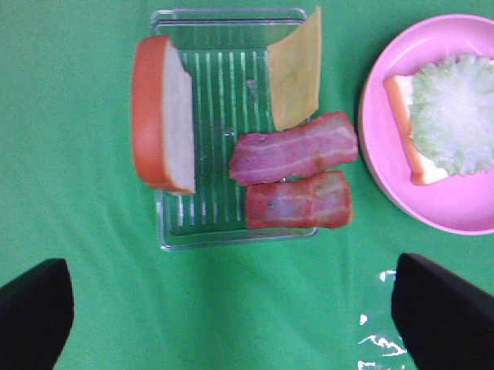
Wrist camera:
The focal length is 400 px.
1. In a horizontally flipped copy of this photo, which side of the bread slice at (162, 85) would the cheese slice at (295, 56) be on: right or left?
Left
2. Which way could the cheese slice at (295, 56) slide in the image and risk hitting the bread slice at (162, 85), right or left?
Left
